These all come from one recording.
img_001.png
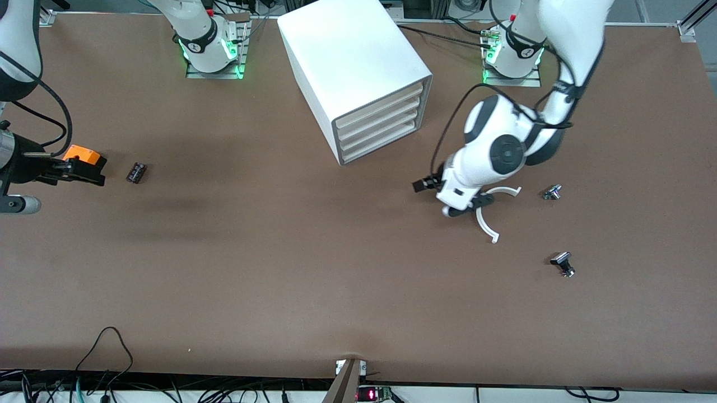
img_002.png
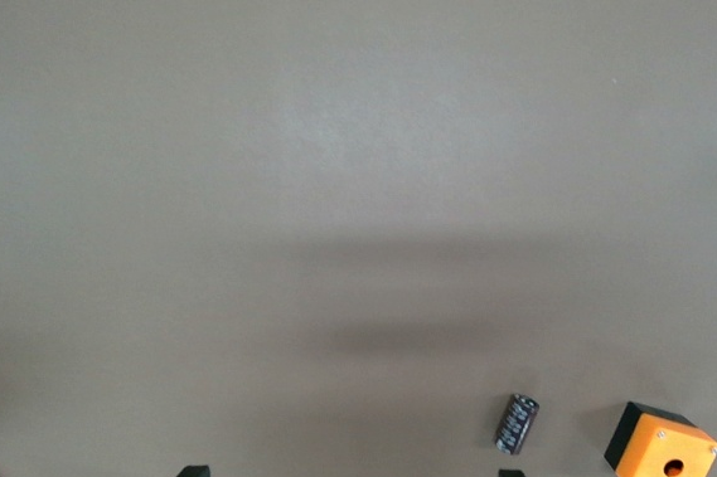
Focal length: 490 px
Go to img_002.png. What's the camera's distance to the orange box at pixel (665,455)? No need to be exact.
Approximately 20 inches.
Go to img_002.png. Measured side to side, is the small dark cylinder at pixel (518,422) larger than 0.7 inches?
Yep
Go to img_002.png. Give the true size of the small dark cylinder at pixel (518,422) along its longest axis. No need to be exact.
Maybe 3 inches.
